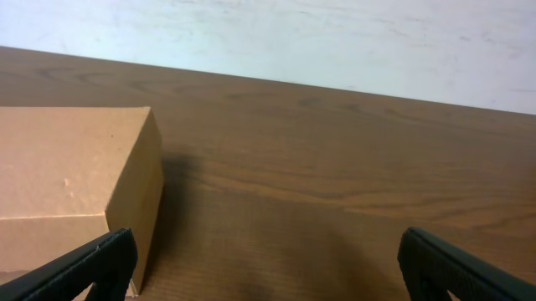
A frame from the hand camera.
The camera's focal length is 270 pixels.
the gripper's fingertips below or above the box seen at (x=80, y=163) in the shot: below
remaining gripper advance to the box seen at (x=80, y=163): 9.2 centimetres
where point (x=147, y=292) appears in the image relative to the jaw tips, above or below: below
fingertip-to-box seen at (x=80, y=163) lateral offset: 12.7 centimetres left
